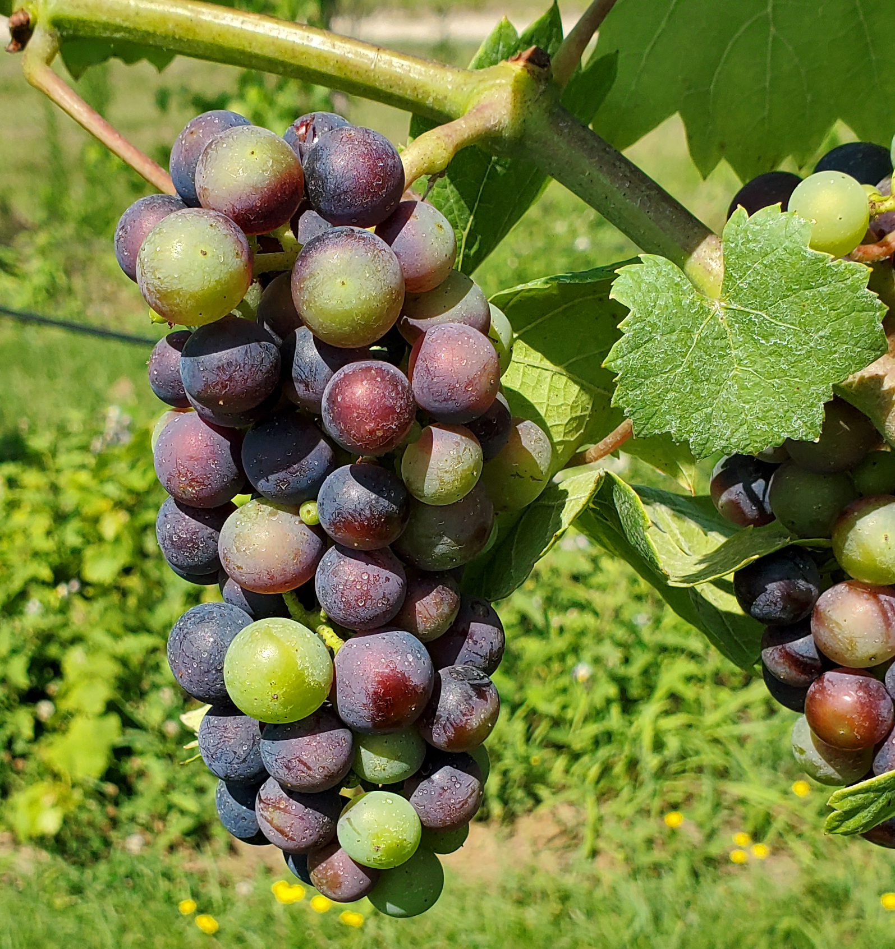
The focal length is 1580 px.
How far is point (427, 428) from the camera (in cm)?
23.4
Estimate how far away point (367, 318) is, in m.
0.218
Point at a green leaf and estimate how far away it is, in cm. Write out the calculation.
Pixel: (743, 340)
Opposite edges: (614, 399), (867, 281)
Span in the image = sqrt((867 - 614)^2 + (399 - 281)^2) = 279 px
Real span: about 4.2 cm
Depth = focal length * real span / span in the image = 1580 * 4.2 / 279 = 23.8 cm
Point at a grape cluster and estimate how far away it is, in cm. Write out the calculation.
Pixel: (331, 492)
Opposite edges: (292, 128), (382, 908)
Span in the image = sqrt((382 - 292)^2 + (908 - 128)^2) = 785 px
Real span: about 11.7 cm
Depth = focal length * real span / span in the image = 1580 * 11.7 / 785 = 23.5 cm
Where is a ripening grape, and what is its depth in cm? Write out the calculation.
Pixel: (347, 286)
Opposite edges: (334, 227), (361, 345)
Span in the image = sqrt((361 - 334)^2 + (345 - 227)^2) = 121 px
Real span: about 1.7 cm
Depth = focal length * real span / span in the image = 1580 * 1.7 / 121 = 22.2 cm
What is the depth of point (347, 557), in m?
0.236
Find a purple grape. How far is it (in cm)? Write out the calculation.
Pixel: (204, 648)
Opposite edges: (192, 696), (215, 603)
Span in the image = sqrt((215 - 192)^2 + (696 - 603)^2) = 96 px
Real span: about 1.5 cm
Depth = focal length * real span / span in the image = 1580 * 1.5 / 96 = 24.7 cm
